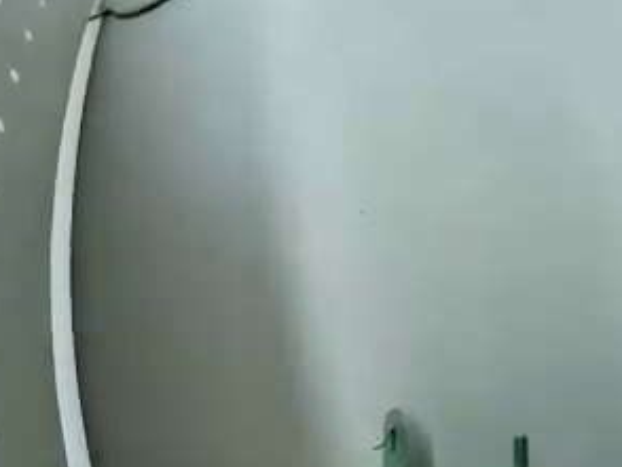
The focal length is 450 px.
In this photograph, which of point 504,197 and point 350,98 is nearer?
point 504,197

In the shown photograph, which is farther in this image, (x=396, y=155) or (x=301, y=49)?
(x=301, y=49)

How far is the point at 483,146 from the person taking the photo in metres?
0.15

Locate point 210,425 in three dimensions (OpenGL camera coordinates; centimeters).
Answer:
(-3.3, -5.8, -12.8)

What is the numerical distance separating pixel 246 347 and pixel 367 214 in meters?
0.06

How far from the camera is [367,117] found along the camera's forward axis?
15.9 centimetres

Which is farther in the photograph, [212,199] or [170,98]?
[170,98]

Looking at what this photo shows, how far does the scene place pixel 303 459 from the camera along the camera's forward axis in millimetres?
120

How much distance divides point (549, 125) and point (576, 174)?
0.02 metres

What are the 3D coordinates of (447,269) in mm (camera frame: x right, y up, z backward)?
(42, -11, -133)

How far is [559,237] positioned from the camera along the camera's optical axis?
0.427ft

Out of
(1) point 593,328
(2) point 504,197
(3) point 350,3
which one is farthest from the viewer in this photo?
(3) point 350,3

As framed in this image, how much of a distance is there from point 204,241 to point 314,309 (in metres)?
0.05

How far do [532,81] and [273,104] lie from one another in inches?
3.98

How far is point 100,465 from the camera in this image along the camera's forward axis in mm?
129

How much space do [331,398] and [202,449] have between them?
4.5cm

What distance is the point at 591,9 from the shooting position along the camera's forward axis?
6.65 inches

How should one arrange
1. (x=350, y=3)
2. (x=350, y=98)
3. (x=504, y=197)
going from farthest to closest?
(x=350, y=3) > (x=350, y=98) > (x=504, y=197)

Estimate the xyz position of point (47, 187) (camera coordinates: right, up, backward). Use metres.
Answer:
(-0.107, 0.023, -0.159)

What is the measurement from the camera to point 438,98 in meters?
0.16

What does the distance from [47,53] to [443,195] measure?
0.18 meters

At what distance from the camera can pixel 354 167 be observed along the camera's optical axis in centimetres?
15.2

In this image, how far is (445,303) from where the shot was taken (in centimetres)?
12.9
